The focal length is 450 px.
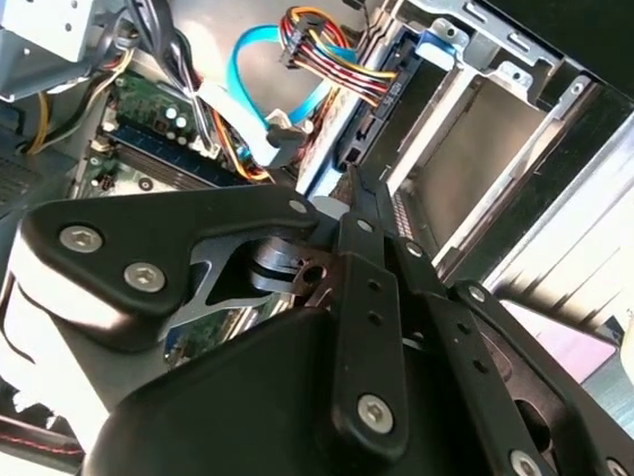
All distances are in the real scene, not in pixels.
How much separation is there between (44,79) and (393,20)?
0.186 metres

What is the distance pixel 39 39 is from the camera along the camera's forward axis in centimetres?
18.7

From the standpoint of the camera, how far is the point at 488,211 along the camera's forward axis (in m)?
0.213

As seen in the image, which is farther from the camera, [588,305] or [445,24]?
[588,305]

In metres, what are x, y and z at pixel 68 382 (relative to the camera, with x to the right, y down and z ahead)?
(-0.038, 0.022, 0.070)

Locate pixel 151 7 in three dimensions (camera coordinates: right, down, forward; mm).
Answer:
(-81, -113, 216)

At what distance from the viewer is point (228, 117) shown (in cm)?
15.3

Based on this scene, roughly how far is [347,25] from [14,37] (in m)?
0.212

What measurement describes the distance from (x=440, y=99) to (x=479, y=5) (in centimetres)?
4.5

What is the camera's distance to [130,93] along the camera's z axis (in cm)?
34.4

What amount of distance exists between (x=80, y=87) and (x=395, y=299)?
0.347 meters

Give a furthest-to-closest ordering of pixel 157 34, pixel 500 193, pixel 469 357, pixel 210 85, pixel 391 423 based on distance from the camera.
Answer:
pixel 157 34 > pixel 500 193 > pixel 210 85 > pixel 469 357 > pixel 391 423

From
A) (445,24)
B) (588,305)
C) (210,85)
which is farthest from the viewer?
(588,305)

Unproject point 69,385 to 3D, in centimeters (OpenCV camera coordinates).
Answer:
(-3.8, 2.3, 7.0)

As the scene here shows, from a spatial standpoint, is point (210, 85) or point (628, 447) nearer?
point (628, 447)

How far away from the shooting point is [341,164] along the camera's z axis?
22.0 centimetres

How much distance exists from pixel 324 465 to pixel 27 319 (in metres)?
0.053

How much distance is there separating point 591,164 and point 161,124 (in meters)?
0.358

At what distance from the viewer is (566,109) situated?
0.188 meters

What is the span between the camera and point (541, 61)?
183 millimetres

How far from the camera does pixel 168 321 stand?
73 mm

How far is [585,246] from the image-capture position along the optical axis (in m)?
0.413

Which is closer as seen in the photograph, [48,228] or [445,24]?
[48,228]
